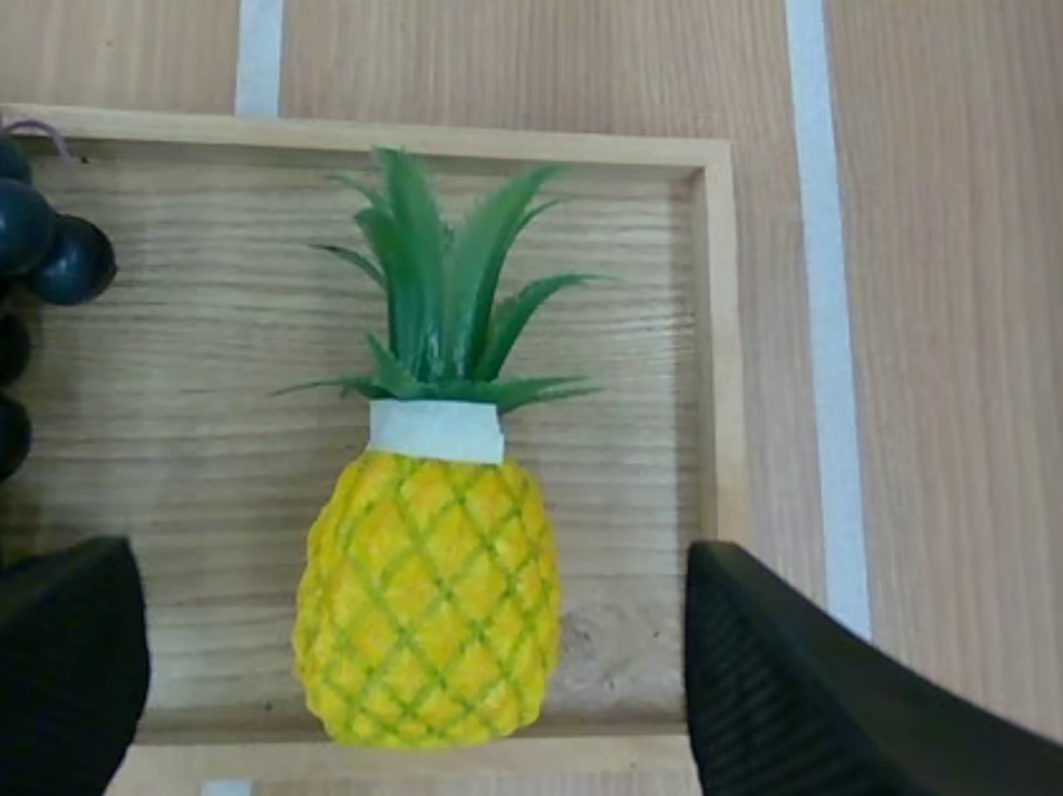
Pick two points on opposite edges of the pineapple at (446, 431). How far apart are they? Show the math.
Physical size ~ 11.1 cm
Endpoints: (422, 747), (463, 220)
Size in the image = sqrt((463 - 422)**2 + (747 - 220)**2) = 529 px
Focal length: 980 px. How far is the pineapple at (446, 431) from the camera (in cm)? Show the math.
Depth = focal length * physical size / size in the image = 980 * 11.1 / 529 = 20.6 cm
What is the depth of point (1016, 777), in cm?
6.2
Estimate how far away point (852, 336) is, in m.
0.284
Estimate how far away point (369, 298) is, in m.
0.260
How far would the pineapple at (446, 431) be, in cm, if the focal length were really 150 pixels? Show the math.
Depth = focal length * physical size / size in the image = 150 * 11.1 / 529 = 3.1 cm
